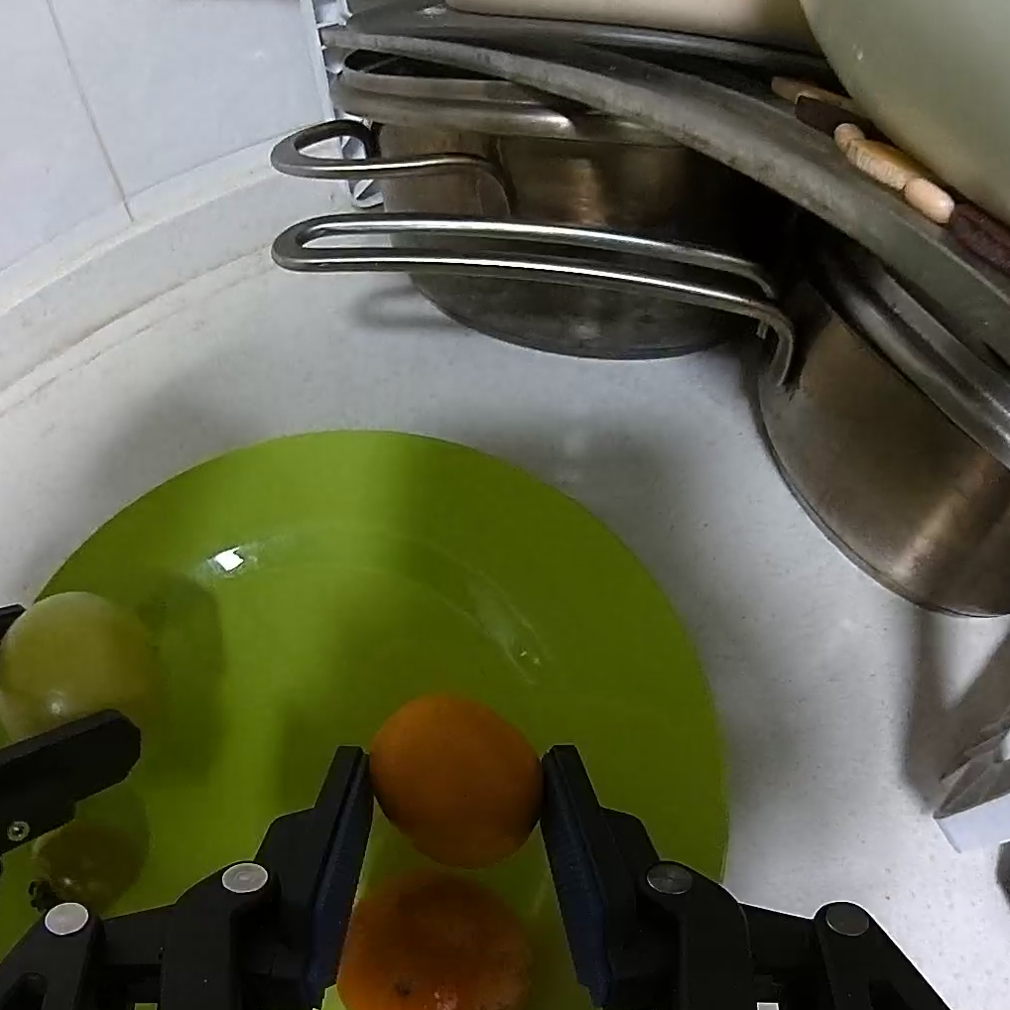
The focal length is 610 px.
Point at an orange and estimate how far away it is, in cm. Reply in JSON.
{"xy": [454, 778], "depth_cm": 10.6}
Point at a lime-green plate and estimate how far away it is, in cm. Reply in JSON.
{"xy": [406, 533], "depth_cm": 18.4}
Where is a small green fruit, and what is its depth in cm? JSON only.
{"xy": [89, 852], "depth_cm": 12.7}
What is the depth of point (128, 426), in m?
0.239
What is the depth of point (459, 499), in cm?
18.1
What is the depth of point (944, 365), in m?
0.107
